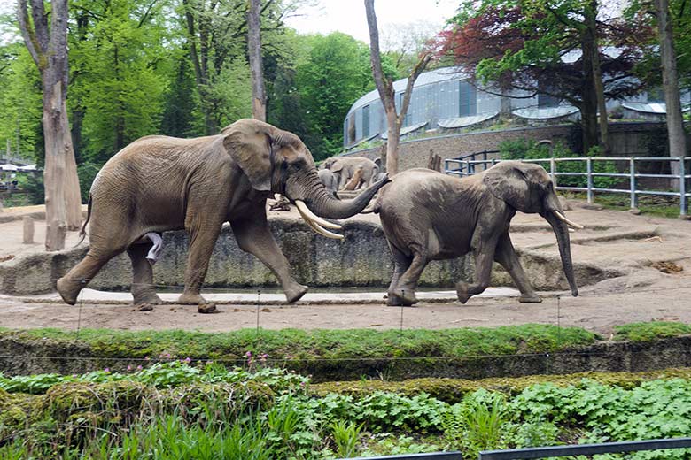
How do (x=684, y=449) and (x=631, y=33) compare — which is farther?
(x=631, y=33)

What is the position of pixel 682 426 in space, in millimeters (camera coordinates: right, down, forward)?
(2294, 1341, 5426)

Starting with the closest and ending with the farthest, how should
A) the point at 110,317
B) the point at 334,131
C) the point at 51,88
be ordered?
1. the point at 110,317
2. the point at 51,88
3. the point at 334,131

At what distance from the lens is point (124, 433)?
4938 millimetres

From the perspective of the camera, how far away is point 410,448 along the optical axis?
5.32 metres

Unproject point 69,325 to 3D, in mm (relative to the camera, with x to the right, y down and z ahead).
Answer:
(-3128, 1079, 9039)

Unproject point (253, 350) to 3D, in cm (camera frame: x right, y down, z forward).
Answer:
(-85, 112, 740)

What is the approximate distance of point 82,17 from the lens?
39.1m

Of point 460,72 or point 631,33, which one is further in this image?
point 460,72

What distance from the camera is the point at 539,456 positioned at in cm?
389

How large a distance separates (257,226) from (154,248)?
1415 mm

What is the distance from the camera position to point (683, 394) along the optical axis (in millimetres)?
6094

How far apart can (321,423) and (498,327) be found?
10.7ft

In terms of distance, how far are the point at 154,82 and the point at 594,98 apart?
70.7ft

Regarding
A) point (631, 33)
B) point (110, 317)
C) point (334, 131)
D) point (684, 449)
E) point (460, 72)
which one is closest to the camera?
point (684, 449)

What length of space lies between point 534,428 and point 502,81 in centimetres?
2850

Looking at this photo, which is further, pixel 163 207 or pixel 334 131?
pixel 334 131

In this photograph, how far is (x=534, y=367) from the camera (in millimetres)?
7664

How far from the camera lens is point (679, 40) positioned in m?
25.6

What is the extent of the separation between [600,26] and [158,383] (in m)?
28.1

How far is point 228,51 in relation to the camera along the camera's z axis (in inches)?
1778

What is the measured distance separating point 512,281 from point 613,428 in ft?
30.1

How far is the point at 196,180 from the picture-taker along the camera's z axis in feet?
34.4
